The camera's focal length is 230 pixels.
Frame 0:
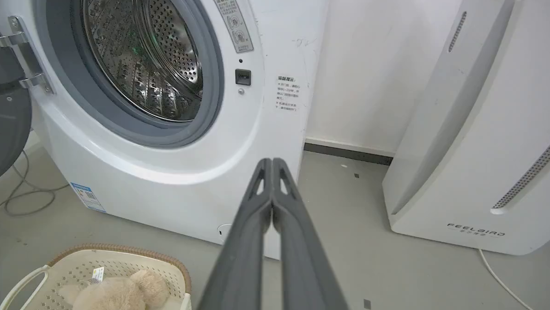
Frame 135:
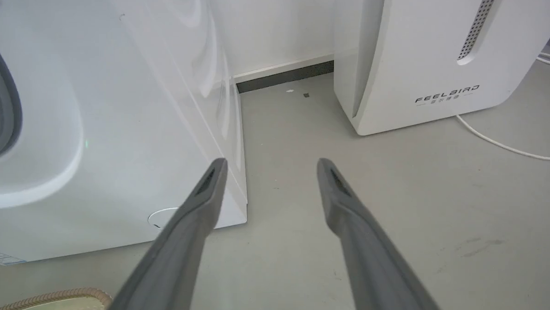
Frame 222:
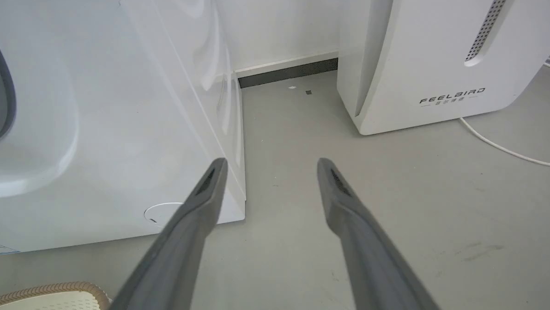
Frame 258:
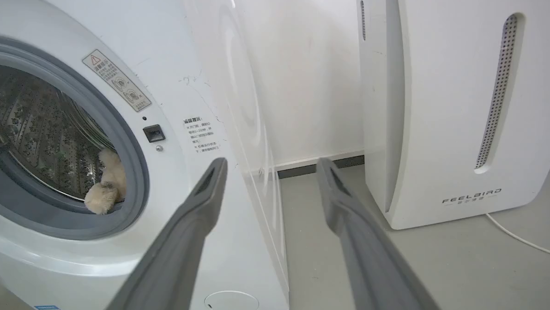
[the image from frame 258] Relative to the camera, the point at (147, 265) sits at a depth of 6 cm.
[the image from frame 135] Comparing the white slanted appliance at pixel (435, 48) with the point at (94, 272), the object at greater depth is the point at (94, 272).
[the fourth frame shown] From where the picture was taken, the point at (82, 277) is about 42 cm away.
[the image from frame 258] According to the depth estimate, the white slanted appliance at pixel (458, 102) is 42 cm from the camera.
